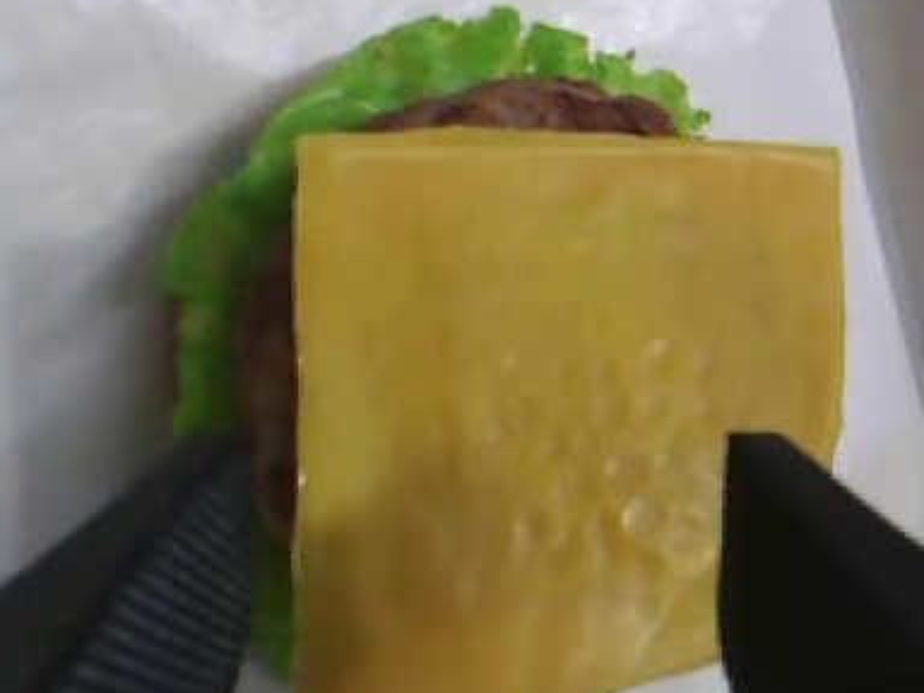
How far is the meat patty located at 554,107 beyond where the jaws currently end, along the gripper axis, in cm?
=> around 5.8 centimetres
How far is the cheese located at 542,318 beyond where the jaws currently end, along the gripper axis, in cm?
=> around 4.2 centimetres
